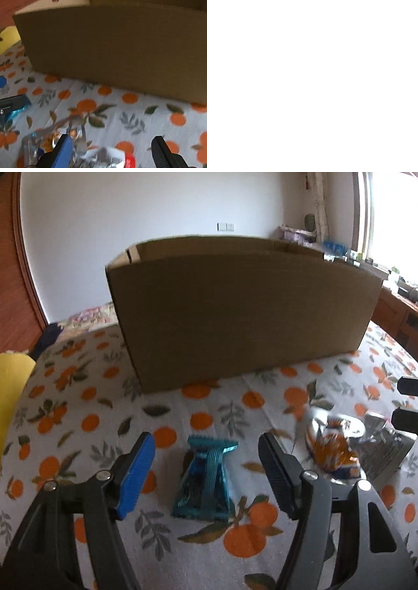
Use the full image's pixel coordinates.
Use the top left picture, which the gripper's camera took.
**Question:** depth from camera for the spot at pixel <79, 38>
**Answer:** 19.7 cm

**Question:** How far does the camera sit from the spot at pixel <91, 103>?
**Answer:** 22.0 cm

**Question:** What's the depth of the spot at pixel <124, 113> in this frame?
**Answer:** 20.1 cm

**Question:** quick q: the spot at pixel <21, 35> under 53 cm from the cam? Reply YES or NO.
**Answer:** YES

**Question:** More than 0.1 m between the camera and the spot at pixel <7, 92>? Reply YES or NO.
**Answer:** YES

